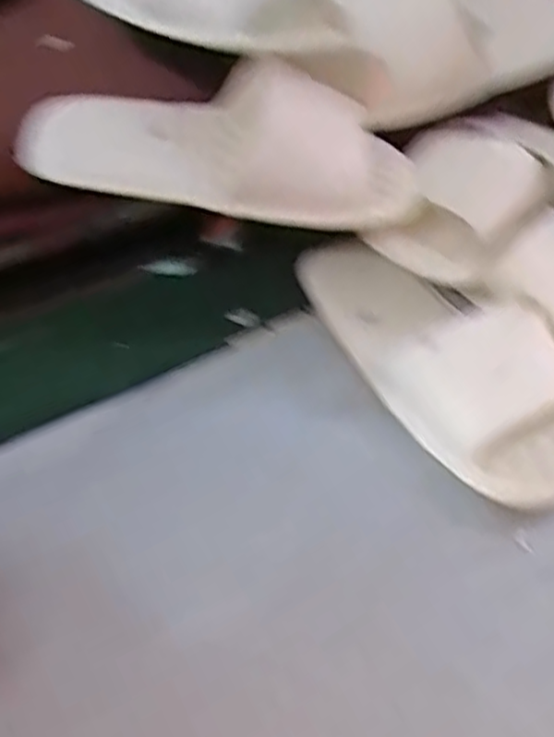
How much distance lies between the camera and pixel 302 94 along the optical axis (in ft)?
1.41

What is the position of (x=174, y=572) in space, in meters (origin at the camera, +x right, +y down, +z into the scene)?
(-0.052, 0.104, 0.373)

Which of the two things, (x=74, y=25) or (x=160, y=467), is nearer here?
(x=160, y=467)

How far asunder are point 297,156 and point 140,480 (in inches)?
8.09

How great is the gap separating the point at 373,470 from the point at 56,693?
192mm

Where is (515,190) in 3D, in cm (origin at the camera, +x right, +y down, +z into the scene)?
(16.3, -12.1, 48.6)

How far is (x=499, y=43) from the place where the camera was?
54.8 centimetres

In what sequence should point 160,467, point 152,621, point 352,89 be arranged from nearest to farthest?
point 152,621, point 160,467, point 352,89

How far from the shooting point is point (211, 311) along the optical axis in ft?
1.67

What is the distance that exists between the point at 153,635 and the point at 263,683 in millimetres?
58

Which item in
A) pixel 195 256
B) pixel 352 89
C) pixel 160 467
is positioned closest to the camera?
pixel 160 467

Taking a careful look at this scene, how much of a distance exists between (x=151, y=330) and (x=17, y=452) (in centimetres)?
13.2

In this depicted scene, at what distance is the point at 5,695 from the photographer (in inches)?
13.11

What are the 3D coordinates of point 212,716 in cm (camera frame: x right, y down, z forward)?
(-2.9, 16.0, 33.7)

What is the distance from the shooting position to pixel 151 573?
37.3 centimetres

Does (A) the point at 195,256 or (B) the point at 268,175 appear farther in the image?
(A) the point at 195,256

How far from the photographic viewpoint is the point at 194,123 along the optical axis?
1.415ft

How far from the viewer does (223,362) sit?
1.497 feet

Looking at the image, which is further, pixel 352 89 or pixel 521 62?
pixel 521 62

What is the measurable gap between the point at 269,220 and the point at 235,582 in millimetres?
206

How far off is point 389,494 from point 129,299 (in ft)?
0.77

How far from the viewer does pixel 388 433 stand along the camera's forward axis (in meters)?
0.42

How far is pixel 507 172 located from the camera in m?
0.49
